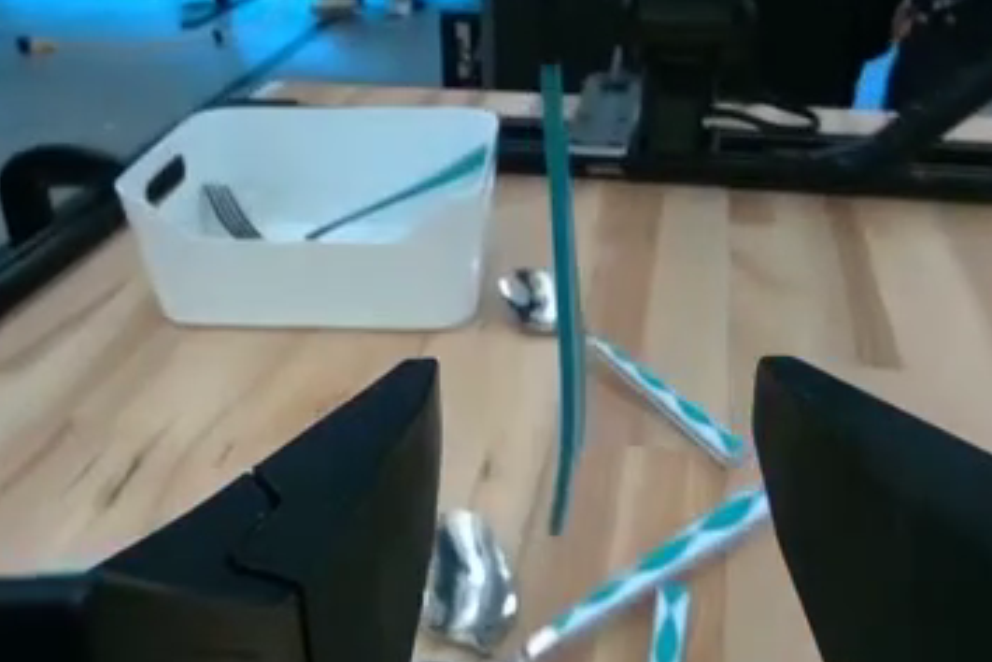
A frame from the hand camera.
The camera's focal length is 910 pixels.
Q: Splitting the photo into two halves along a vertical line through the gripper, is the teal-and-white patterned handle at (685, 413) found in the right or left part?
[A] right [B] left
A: A
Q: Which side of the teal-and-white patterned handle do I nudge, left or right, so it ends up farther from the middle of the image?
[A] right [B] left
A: B
